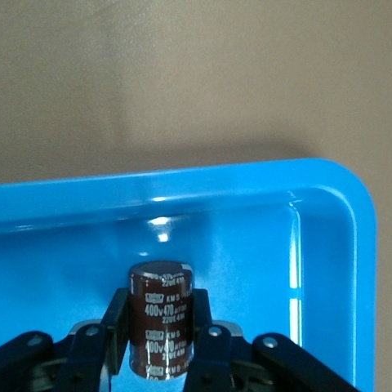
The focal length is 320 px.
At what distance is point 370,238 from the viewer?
15.8cm

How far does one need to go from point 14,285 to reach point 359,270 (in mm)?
169

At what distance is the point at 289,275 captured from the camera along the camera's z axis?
0.184 m

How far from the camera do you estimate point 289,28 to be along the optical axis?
0.169m

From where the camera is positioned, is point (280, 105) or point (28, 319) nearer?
point (28, 319)

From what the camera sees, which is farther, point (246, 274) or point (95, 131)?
point (246, 274)

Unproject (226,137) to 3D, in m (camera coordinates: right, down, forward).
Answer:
(0.016, -0.030, 0.167)

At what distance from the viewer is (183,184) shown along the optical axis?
0.131m

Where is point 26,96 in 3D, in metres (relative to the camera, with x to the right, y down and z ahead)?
(-0.077, -0.046, 0.141)

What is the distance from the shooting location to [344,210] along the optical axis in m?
0.156

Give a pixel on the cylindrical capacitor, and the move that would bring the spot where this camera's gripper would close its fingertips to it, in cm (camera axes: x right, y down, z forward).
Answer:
(160, 319), offset (0.3, -1.1, -3.0)

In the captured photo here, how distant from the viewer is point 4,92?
0.453 ft

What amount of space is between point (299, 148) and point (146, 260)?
103 millimetres

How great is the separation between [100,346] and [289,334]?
125mm

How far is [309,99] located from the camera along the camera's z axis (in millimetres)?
176

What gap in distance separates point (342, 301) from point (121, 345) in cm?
11.3

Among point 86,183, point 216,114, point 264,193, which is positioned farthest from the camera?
point 216,114

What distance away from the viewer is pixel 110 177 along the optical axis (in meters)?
0.124
